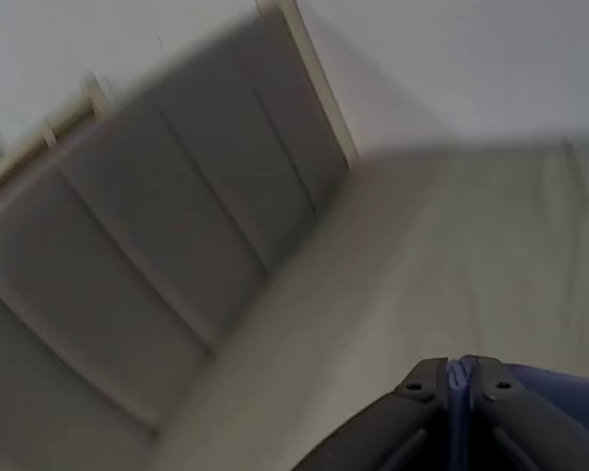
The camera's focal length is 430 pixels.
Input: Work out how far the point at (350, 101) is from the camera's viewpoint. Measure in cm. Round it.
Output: approx. 85 centimeters
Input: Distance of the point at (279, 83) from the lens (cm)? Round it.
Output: approx. 73 centimeters
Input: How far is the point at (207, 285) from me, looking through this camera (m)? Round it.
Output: approx. 0.64 meters
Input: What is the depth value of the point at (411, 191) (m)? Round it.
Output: approx. 0.69 meters
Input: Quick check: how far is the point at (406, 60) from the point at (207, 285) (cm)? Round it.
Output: approx. 51 centimeters
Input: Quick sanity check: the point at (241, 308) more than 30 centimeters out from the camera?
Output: yep
